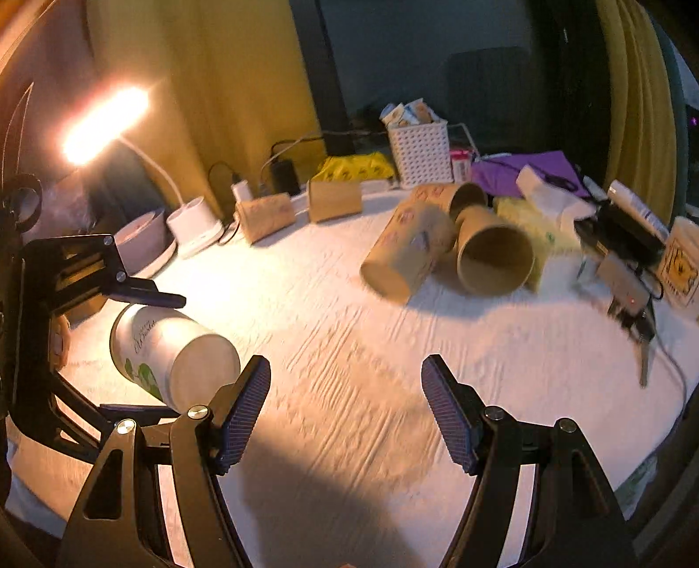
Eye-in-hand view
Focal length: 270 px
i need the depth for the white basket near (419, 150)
41.5 cm
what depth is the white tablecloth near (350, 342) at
23.2 cm
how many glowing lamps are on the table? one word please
one
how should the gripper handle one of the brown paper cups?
squeeze it gently around the sides so the thin wall doesn't get crushed.
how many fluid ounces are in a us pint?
there are 16 us fluid ounces in a us pint.
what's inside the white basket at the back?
some small packets or wrappers are piled up in the white basket.
